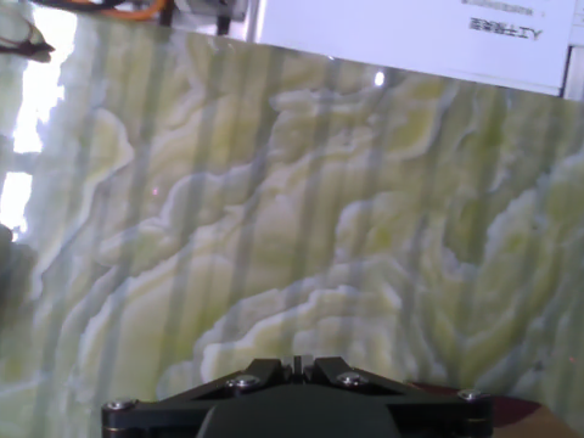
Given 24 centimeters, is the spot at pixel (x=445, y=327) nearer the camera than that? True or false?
false
